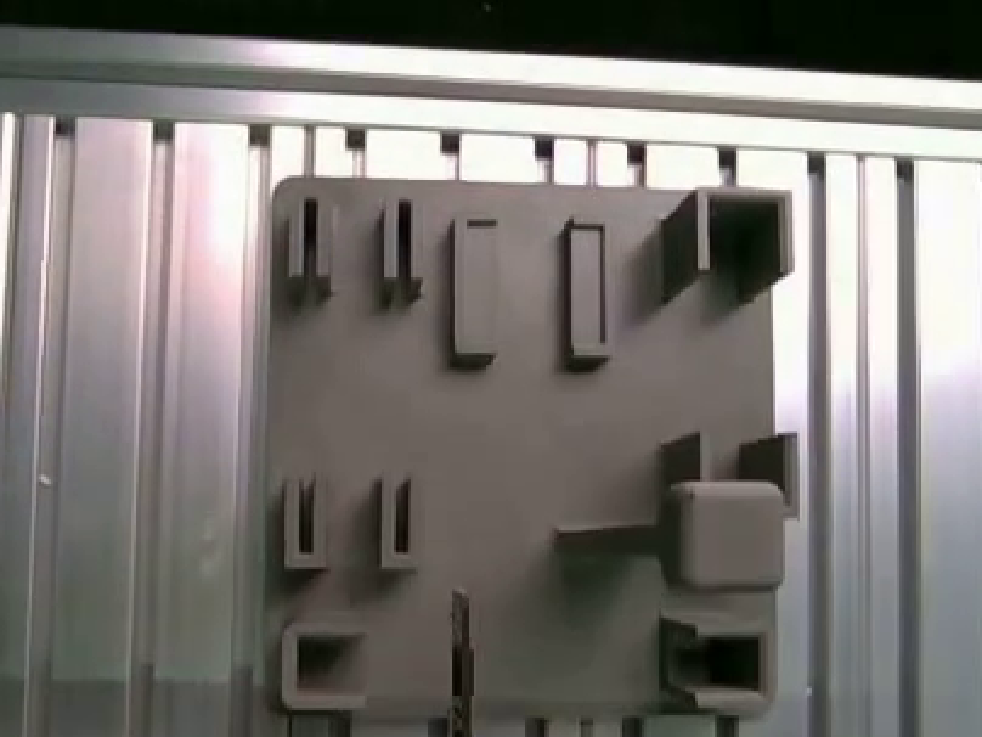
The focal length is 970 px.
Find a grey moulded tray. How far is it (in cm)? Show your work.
Position in the image: (518, 409)
Opposite edges: (267, 446), (795, 451)
Size in pixels = √((795 − 267)² + (451 − 446)²) = 528 px
Real size ≈ 20.2 cm
Distance from the camera = focal length × real size / size in pixels = 970 × 20.2 / 528 = 37.1 cm
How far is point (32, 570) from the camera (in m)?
0.381
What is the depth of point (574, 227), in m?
0.385
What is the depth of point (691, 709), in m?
0.387
